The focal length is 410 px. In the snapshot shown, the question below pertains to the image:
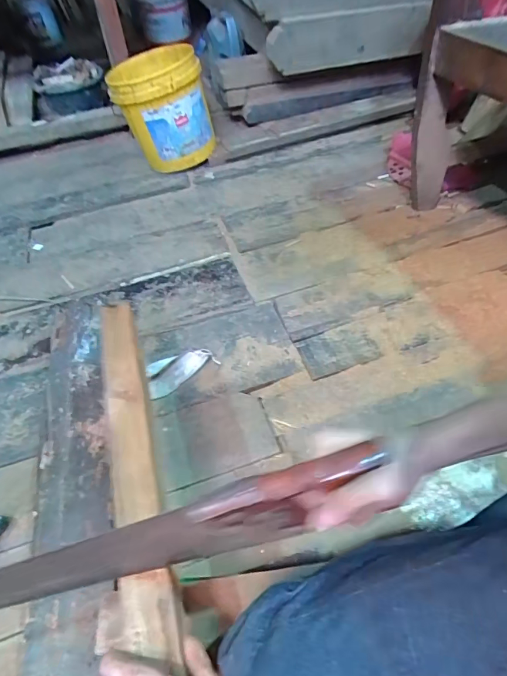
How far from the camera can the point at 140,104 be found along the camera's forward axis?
112.6 cm

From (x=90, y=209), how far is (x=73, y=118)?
47.1 cm

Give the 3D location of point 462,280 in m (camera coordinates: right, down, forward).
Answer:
(0.443, -0.123, 0.877)

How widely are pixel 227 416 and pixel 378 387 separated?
0.887 feet

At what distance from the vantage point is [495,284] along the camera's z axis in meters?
0.863

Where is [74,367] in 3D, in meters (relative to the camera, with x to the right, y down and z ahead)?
(-0.317, 0.052, 0.730)

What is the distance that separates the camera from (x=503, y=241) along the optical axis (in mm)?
939

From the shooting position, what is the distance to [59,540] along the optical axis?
0.541m

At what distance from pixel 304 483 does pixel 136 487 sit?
0.209 m

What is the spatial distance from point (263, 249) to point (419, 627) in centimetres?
84.7

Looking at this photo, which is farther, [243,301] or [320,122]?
[320,122]

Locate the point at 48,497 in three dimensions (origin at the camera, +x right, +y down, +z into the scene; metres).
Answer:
(-0.291, 0.226, 0.585)

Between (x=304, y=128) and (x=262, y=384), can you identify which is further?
(x=304, y=128)

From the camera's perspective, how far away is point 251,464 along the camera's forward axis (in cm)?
65.6

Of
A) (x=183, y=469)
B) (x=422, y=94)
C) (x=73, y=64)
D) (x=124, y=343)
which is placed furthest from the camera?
(x=73, y=64)

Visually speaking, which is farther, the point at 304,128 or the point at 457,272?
the point at 304,128

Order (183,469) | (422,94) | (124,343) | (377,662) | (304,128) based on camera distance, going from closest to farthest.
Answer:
1. (377,662)
2. (124,343)
3. (183,469)
4. (422,94)
5. (304,128)

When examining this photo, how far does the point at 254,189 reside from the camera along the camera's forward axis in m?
1.179

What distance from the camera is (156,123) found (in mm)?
1161

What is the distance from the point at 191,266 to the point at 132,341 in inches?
16.91

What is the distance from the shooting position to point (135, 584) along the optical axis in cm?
37.2

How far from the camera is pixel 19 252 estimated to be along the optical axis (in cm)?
107.3

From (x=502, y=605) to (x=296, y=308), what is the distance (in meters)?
0.640
